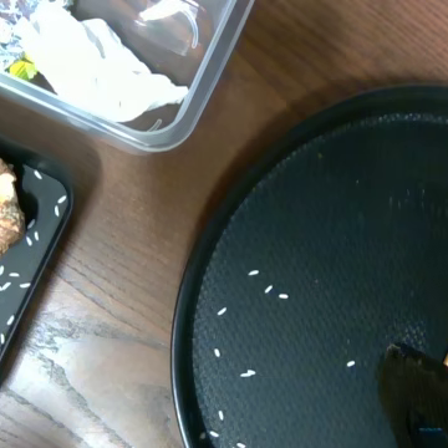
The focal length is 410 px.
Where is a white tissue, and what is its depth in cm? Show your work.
Position in the image: (100, 79)
Opposite edges: (67, 101), (119, 37)
Size in pixels = √((119 − 67)² + (101 − 37)²) = 82 px
Real size ≈ 5.2 cm
Depth = focal length × real size / size in pixels = 410 × 5.2 / 82 = 26.0 cm
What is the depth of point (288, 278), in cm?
28.1
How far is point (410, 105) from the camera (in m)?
0.292
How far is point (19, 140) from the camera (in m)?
0.262
